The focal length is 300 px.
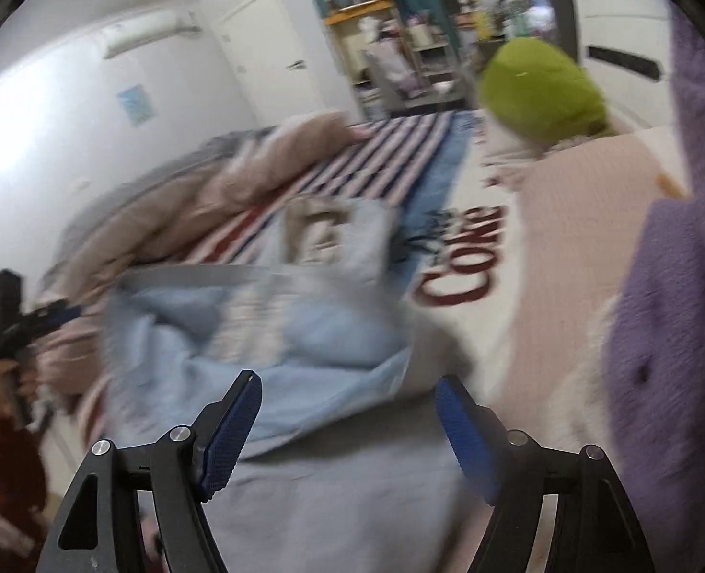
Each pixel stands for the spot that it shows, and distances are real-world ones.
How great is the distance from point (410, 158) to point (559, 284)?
56.3 cm

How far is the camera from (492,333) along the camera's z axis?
308mm

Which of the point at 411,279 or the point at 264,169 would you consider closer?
the point at 411,279

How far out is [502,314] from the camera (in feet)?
1.044

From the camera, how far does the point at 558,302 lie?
26.0 cm

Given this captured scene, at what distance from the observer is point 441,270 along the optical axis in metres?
0.406

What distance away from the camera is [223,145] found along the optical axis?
0.786 meters

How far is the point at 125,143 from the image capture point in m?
1.758

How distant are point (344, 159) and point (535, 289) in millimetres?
719

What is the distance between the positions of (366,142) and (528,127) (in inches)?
21.96

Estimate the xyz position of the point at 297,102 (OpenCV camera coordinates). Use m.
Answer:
(-0.604, -2.105, 2.846)

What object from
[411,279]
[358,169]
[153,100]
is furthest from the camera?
[153,100]

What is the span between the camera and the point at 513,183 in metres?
0.490

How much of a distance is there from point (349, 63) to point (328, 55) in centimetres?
32.2

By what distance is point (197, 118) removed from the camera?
7.728ft

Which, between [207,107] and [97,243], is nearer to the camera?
[97,243]

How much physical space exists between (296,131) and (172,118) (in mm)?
2342

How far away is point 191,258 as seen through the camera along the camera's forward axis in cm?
70.6

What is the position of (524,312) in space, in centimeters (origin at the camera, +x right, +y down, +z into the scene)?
(20.3, 2.9, 30.5)

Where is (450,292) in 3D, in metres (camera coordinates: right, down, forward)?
(0.129, 0.008, 0.373)

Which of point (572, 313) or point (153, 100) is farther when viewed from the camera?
point (153, 100)

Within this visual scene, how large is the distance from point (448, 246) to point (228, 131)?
320.9cm

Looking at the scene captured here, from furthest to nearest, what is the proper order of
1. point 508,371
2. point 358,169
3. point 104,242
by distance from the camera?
point 358,169 → point 104,242 → point 508,371
